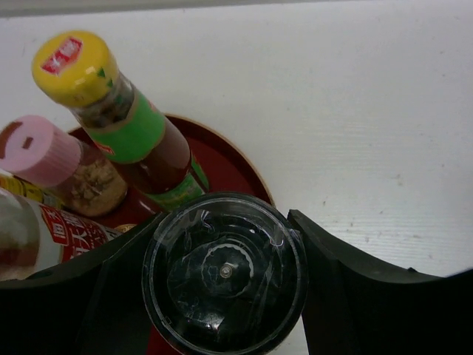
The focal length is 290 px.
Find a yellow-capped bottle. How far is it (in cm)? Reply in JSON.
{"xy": [75, 69], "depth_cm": 11.4}
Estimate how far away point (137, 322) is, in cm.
10.2
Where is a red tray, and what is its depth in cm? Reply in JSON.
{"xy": [229, 170], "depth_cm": 29.9}
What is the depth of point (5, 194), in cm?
12.8
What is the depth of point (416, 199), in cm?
27.4
